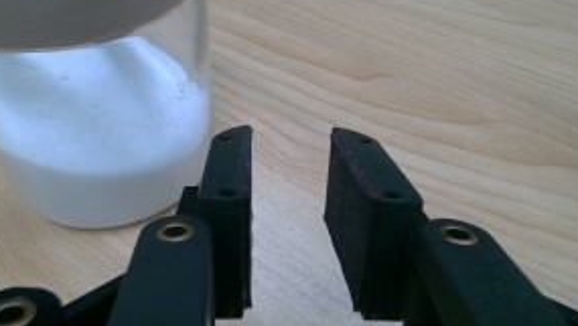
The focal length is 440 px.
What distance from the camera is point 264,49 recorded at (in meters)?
0.223

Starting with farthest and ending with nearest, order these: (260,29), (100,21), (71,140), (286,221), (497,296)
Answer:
(260,29) > (286,221) > (71,140) > (100,21) > (497,296)

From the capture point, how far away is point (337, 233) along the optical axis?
0.095 meters

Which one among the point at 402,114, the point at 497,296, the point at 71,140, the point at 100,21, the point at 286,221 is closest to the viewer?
the point at 497,296

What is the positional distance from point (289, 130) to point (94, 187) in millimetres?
84

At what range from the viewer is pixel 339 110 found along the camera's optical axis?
0.647 feet

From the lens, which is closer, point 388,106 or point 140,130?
point 140,130

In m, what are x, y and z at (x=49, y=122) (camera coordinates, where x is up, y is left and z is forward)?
(0.011, 0.065, 0.114)

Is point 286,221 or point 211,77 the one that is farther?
point 211,77

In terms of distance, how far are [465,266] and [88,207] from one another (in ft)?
0.372

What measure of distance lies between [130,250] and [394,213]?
0.100 metres

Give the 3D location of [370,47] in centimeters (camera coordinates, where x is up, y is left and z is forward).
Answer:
(6.0, -4.2, 23.1)

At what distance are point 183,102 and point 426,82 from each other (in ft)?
0.418

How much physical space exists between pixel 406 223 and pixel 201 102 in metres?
0.092

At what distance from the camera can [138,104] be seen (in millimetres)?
122

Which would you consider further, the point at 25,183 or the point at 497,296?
the point at 25,183

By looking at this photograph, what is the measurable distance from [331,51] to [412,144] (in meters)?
0.070

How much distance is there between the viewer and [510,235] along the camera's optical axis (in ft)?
0.527

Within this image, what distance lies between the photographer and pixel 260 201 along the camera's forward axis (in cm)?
16.1

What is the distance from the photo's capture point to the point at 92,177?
0.417 feet

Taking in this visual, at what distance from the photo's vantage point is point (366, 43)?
0.763 ft

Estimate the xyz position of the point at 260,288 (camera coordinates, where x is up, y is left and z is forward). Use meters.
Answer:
(-0.039, 0.009, 0.139)

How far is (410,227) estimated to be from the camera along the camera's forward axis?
0.076 m
